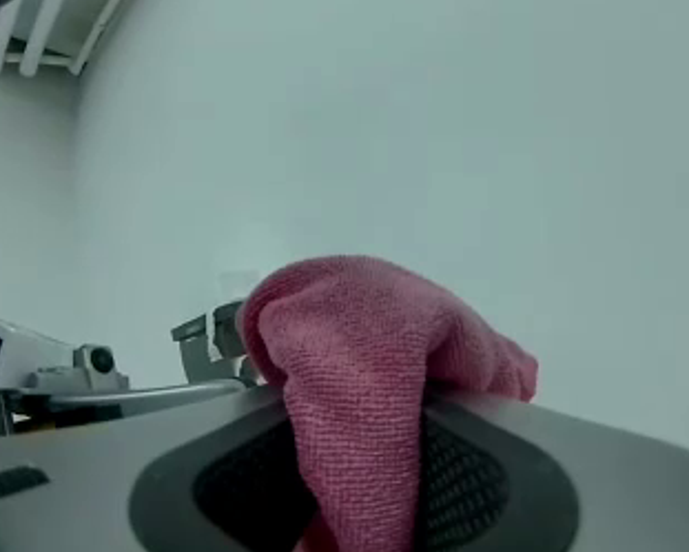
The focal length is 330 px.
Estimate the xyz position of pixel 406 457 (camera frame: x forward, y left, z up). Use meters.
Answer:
(0.083, -0.015, -0.047)

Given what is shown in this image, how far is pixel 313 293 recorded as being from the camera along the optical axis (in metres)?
0.097

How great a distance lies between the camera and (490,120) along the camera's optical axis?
324 mm

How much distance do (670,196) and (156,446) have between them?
399 mm

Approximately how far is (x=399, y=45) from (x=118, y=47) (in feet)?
4.321

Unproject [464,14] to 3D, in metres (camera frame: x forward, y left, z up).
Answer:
(0.324, -0.151, 0.324)

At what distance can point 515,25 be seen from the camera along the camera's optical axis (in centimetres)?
29.2

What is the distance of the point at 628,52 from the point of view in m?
0.229

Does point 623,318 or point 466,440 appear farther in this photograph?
point 623,318

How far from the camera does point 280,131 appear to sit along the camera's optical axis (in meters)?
0.505

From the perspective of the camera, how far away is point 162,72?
75.6cm

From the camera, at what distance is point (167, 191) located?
0.714m

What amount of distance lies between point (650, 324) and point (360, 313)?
333mm

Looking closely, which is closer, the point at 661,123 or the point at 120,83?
the point at 661,123

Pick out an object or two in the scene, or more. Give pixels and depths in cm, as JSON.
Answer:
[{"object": "pink cloth", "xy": [333, 320], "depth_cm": 9.0}]

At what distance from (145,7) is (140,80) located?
391 mm

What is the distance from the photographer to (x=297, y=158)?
48.4 cm

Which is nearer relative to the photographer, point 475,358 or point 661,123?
point 475,358
